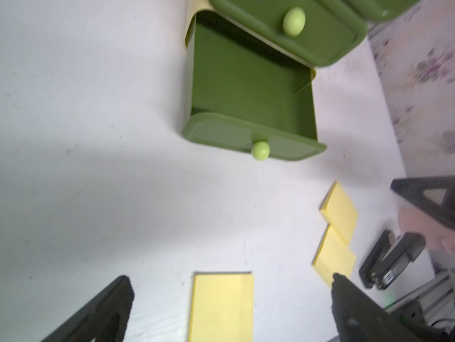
Compared with the yellow sticky note located at (220, 329), does the round light-green knob located at (294, 18) have more room between it and the photo's top edge?
A. no B. yes
-> A. no
If I draw an arrow from the gripper to the round light-green knob located at (294, 18), does it point left or right?
A. left B. right
-> B. right
For someone facing the camera, would it be right to tell them the yellow sticky note located at (220, 329) is on their left compared to the round light-green knob located at (294, 18)?
A. yes B. no
-> B. no
